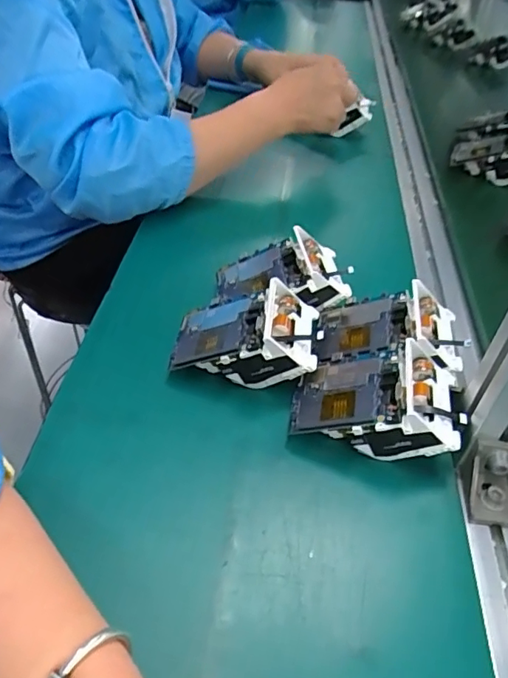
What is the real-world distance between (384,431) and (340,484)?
0.054 m

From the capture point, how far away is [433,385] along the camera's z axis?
1.235 ft

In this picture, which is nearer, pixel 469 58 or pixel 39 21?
pixel 39 21

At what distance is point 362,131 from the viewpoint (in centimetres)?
74.1

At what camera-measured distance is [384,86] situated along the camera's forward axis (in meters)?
1.098

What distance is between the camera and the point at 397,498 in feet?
1.193

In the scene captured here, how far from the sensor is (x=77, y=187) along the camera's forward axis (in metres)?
0.544

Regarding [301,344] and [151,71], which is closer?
[301,344]

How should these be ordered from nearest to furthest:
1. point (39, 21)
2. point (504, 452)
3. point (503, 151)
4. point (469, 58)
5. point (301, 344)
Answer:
point (504, 452) → point (301, 344) → point (39, 21) → point (503, 151) → point (469, 58)

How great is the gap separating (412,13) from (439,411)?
39.84 inches

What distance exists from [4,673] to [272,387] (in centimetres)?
25.3

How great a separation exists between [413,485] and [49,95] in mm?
496

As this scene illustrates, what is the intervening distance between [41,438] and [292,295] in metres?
0.224

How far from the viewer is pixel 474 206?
0.714 metres

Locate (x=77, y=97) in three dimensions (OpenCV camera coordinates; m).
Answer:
(-0.181, -0.247, 0.535)

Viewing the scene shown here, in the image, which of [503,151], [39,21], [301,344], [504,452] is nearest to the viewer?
[504,452]

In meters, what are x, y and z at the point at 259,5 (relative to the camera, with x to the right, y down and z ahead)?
(0.014, -0.838, 1.316)

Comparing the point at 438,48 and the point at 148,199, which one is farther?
the point at 438,48

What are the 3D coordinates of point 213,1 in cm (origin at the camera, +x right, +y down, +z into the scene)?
(-12.8, -107.3, 166.6)

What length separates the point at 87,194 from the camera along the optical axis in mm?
544

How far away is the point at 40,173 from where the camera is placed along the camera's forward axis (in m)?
0.554

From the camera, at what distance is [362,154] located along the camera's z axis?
73.4 centimetres

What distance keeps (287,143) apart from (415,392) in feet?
1.648
